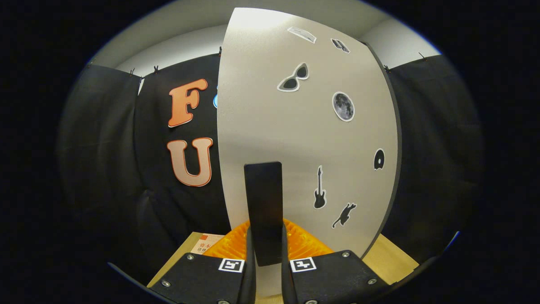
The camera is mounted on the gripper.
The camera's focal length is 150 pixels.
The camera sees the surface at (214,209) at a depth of 781 mm.
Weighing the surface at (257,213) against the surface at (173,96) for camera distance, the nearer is the surface at (257,213).
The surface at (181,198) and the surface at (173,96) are 753 mm apart.
